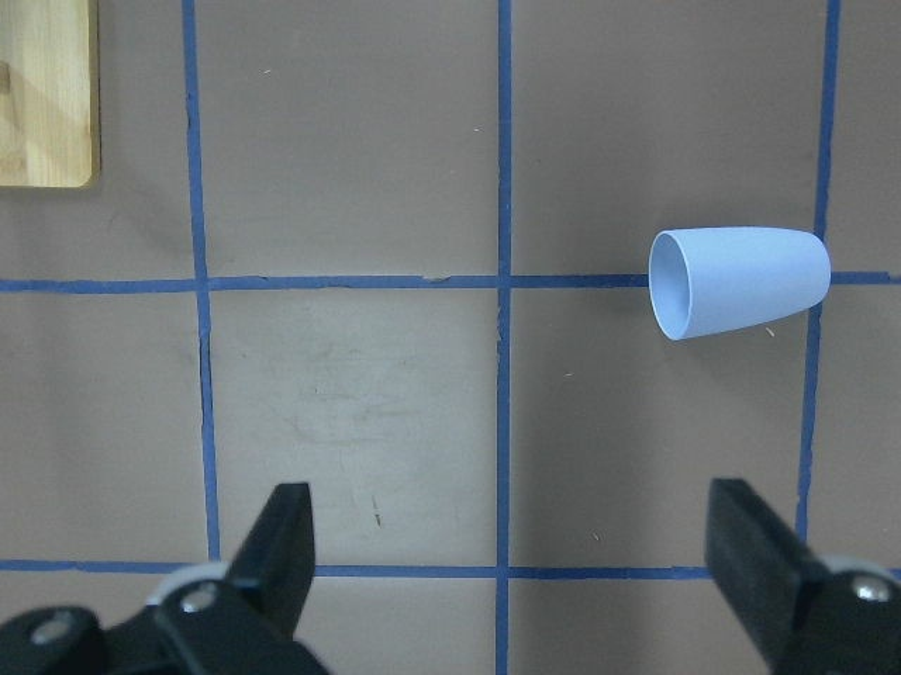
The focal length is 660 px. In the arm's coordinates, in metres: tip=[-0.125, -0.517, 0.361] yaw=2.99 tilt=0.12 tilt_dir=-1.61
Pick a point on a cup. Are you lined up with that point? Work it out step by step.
Cup: pixel (718, 280)
Where the gripper would land: (493, 342)
Offset right in the image ≈ 0.148 m
Offset up in the image ≈ 0.047 m
Image right, in the arm's axes = (cos(yaw), sin(yaw)) = (cos(2.99), sin(2.99)) = (-0.989, 0.151)
Image up, in the arm's axes = (-sin(yaw), cos(yaw)) = (-0.151, -0.989)
Move = offset right · image right + offset up · image up = 0.148 · (-0.989, 0.151) + 0.047 · (-0.151, -0.989) = (-0.153, -0.024) m
Target = tip + move = (-0.125, -0.517) + (-0.153, -0.024) = (-0.278, -0.541) m
Distance to move = √((-0.153)² + (-0.024)²) = 0.155 m
Lined up (within 0.02 m)? 0.155 ≥ 0.02, so no
